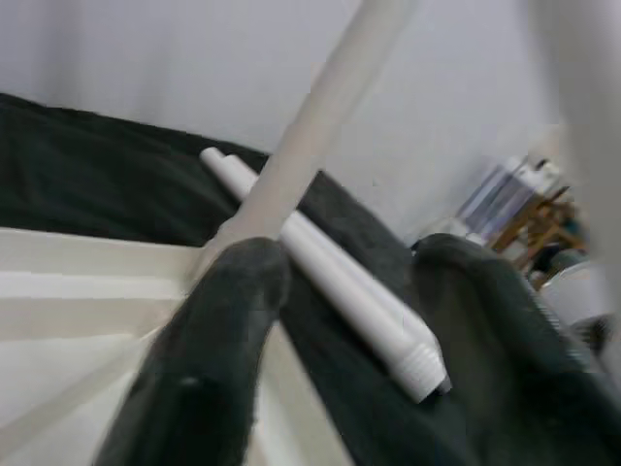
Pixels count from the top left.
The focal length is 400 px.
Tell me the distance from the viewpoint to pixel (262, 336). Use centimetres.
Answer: 7.0 cm.
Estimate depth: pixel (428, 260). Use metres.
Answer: 0.088 m.
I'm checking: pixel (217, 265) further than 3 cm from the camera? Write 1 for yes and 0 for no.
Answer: 1
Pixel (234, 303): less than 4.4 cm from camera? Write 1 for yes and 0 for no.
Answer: 0
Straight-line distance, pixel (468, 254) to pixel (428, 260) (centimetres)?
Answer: 1.2 cm.
